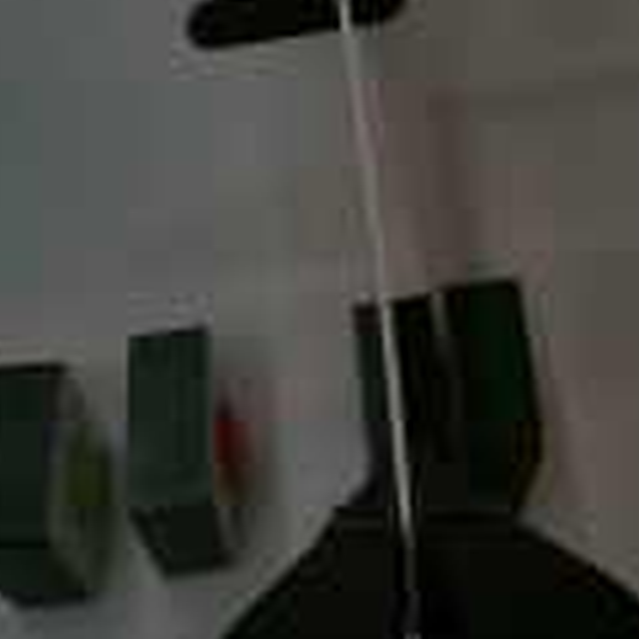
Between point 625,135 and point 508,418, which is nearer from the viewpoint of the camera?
point 508,418

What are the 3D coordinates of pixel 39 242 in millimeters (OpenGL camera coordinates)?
(-91, 19, -283)

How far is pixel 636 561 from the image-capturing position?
0.735 feet

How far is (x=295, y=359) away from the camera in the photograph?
0.257 m

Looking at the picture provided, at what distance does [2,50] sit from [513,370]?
217 mm

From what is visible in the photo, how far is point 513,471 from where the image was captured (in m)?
0.210

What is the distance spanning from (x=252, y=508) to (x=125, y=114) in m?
0.124

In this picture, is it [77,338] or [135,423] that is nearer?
[135,423]

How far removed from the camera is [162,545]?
0.216 meters

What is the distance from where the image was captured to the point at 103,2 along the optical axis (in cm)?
32.4

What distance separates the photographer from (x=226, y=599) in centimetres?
22.9

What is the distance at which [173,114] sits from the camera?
0.300m

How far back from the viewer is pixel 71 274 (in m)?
0.276

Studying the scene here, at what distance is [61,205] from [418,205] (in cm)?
11.9

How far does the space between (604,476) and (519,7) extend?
141 mm

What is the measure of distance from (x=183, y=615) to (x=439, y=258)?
0.113 metres

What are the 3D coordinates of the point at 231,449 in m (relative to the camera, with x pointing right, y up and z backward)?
(-0.023, -0.027, -0.229)

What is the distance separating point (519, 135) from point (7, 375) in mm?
172

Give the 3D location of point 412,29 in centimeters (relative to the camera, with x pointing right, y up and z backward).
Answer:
(3.5, 8.0, -30.7)

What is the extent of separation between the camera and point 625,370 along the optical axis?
0.247 metres

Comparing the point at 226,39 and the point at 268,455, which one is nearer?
the point at 268,455
